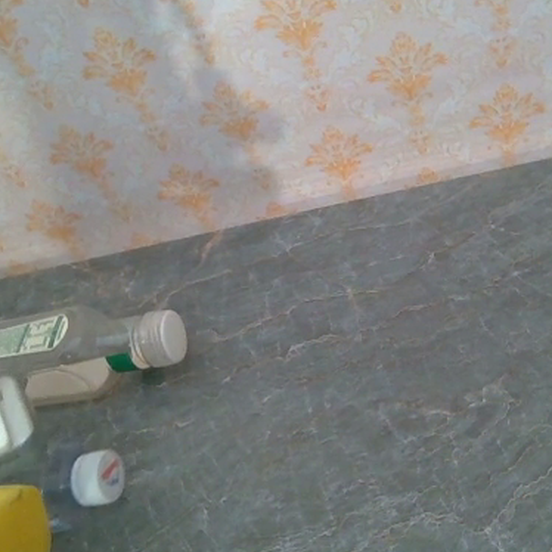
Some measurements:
Left or right: which way must the jaws travel to line up with the white cap located at 96,480?
Answer: Left
Is the white cap located at 96,480 still farther away than 81 mm along the line the tool tip is pointing? Write 1 for yes and 0 for no.
Answer: 1
Are the gripper fingertips closer than 500 mm to the bottle located at 21,347? Write 1 for yes and 0 for no.
Answer: 1
